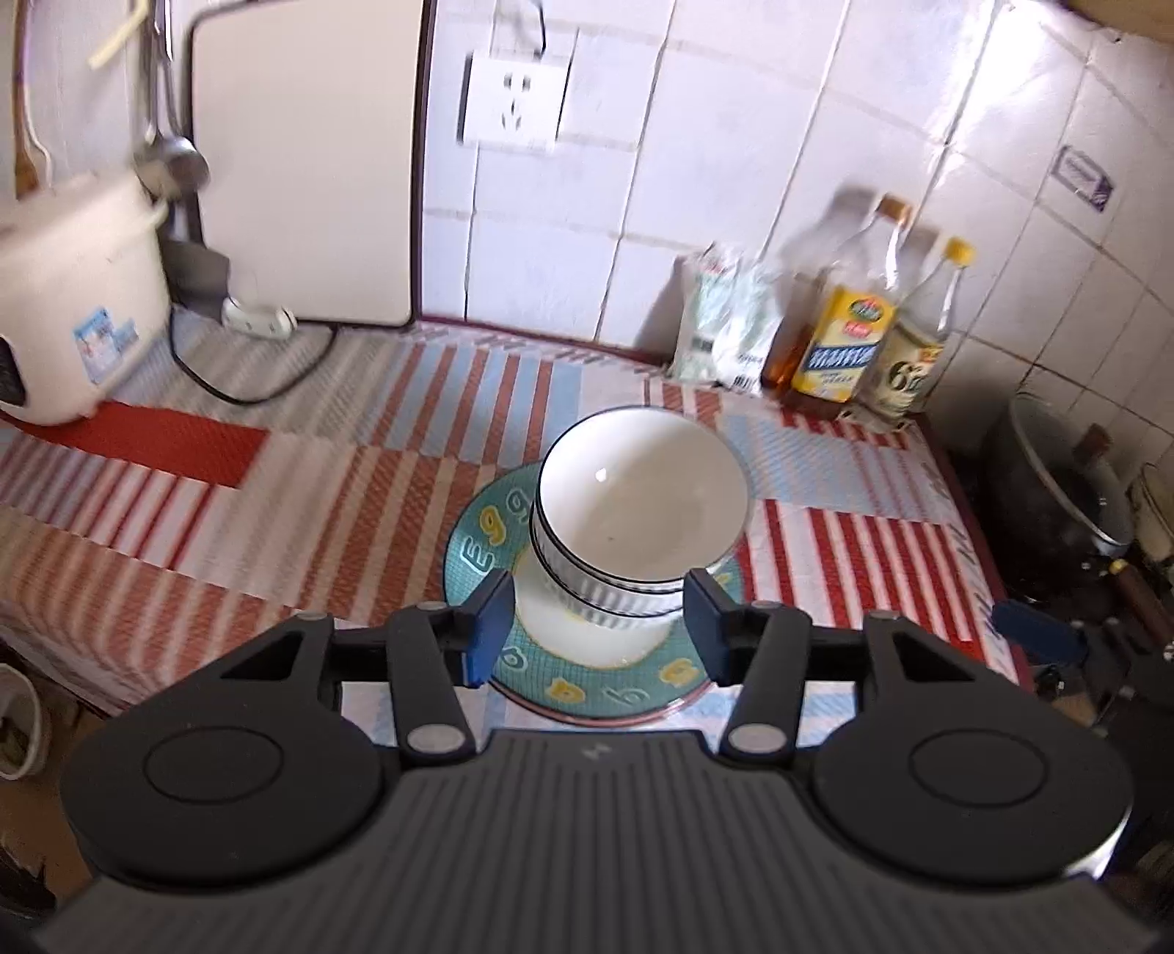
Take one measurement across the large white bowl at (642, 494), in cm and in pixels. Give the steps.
Real size ≈ 11.8 cm
Opposite edges: (542, 468), (743, 525)
Size in the image = √((743 - 542)² + (525 - 468)²) = 209 px
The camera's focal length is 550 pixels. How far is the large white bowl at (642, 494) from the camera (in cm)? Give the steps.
Depth = focal length · real size / size in the image = 550 · 11.8 / 209 = 31.1 cm
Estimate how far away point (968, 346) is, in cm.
57.7
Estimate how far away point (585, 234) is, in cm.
52.5
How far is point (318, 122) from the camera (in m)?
0.400
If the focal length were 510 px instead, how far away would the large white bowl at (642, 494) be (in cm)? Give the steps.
Depth = focal length · real size / size in the image = 510 · 11.8 / 209 = 28.8 cm
